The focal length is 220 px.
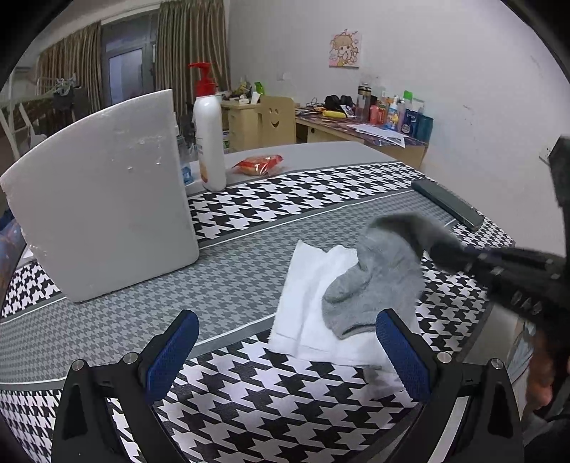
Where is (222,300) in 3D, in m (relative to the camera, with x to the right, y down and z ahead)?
(-0.054, 0.043, 0.174)

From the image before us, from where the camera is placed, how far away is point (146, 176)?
12.7cm

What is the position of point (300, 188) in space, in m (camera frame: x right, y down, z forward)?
(0.021, -0.090, 0.326)

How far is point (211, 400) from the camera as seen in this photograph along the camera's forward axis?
112 millimetres

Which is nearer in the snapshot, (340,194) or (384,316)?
(384,316)

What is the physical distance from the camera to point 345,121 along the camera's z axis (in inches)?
36.90

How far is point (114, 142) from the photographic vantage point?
0.098m

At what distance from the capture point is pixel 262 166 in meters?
0.340

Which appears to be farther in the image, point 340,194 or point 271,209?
point 340,194

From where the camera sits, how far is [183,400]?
108 millimetres

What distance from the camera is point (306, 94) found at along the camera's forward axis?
1543mm

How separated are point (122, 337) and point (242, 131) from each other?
180.5 centimetres

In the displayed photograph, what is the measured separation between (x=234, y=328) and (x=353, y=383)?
0.096 metres

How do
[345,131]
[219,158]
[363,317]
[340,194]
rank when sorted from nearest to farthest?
[363,317] < [219,158] < [340,194] < [345,131]

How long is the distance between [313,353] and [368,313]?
0.050 meters

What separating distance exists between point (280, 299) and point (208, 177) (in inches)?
8.50

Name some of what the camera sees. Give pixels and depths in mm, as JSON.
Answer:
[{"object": "worktop", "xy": [249, 402], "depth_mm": 114}]
